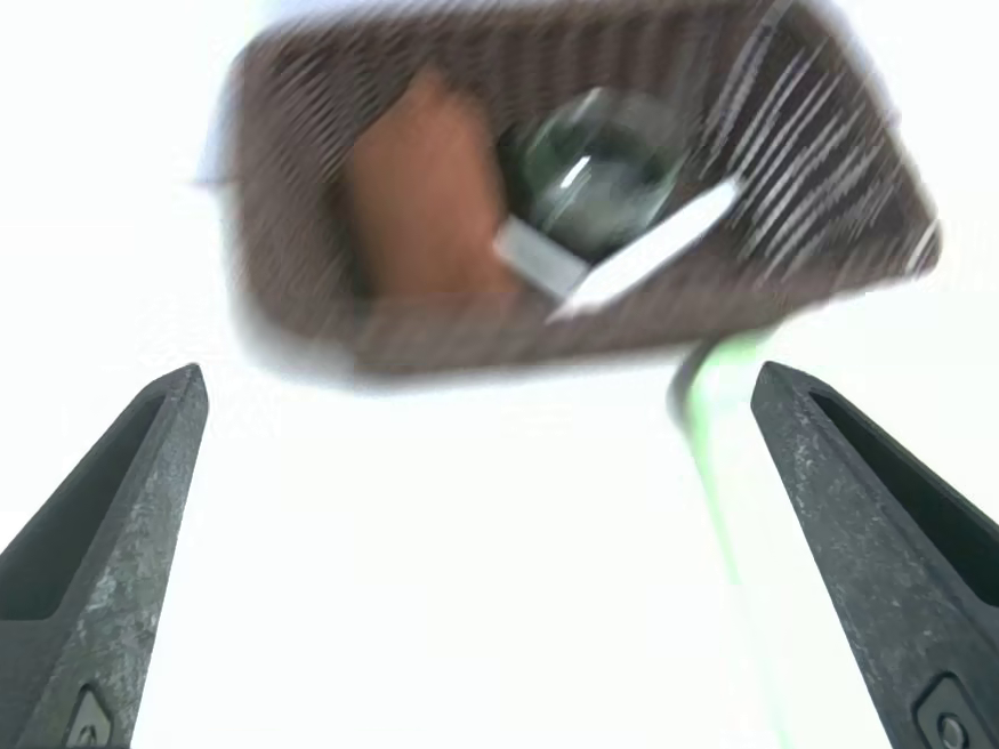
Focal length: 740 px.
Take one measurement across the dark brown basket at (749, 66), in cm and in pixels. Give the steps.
Physical size: about 29.6 cm
Edges: (238, 204), (900, 147)
Size in pixels = sqrt((900 - 238)^2 + (204 - 147)^2) = 664 px
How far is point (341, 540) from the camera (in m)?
0.356
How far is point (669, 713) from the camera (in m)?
0.310
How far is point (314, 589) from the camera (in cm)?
34.5
